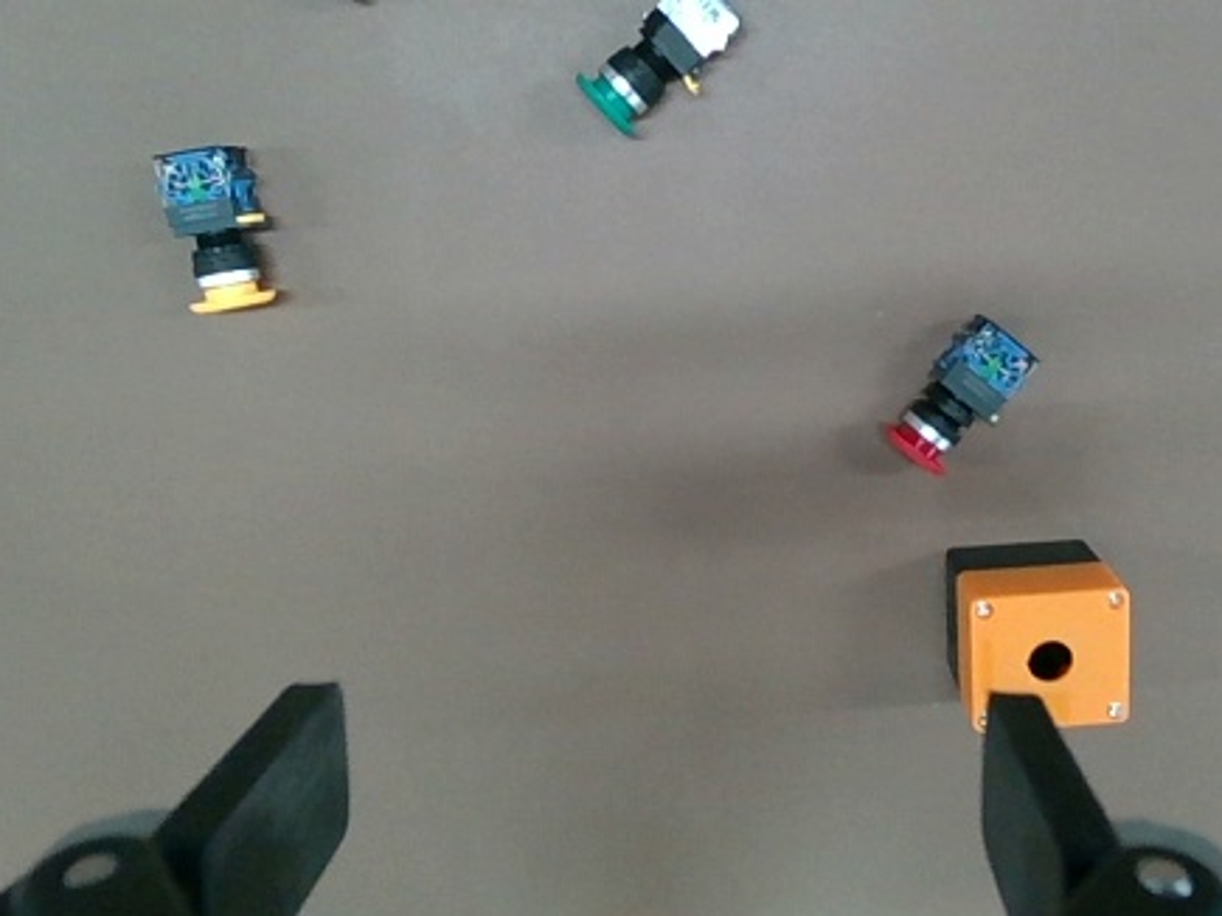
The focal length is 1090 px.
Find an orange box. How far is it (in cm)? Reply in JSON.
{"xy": [1040, 611], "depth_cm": 52.3}
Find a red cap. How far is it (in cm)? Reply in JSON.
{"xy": [903, 439], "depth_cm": 54.8}
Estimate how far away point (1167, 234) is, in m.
0.549
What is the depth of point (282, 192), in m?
0.541
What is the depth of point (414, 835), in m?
0.607
